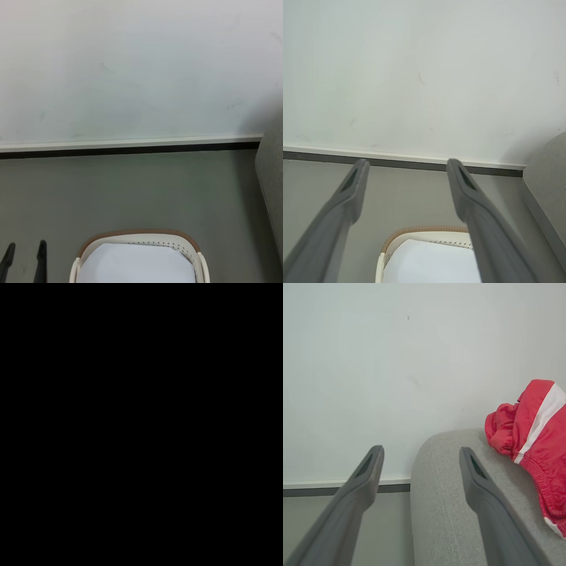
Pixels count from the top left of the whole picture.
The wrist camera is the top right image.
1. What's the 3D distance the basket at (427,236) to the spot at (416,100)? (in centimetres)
40.0 centimetres
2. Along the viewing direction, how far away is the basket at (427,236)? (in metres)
0.437 metres, roughly.
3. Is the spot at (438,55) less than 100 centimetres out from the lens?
Yes
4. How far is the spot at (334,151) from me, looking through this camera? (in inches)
The camera is 27.2 inches from the spot at (334,151).
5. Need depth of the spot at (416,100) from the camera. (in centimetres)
It's roughly 62.6 centimetres from the lens.
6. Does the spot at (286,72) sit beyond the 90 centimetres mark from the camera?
No
